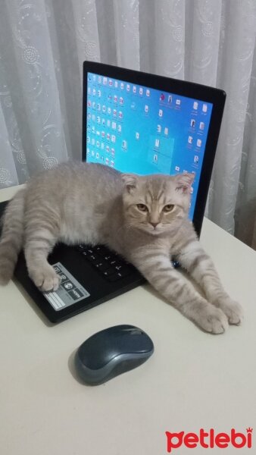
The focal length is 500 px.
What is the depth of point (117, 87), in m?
0.83
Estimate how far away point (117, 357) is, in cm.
58.7
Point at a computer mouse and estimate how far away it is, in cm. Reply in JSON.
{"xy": [112, 353], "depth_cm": 58.8}
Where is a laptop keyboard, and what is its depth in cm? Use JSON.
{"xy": [106, 262], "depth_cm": 77.3}
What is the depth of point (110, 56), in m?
1.05
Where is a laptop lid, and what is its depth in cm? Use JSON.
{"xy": [152, 127], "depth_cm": 79.3}
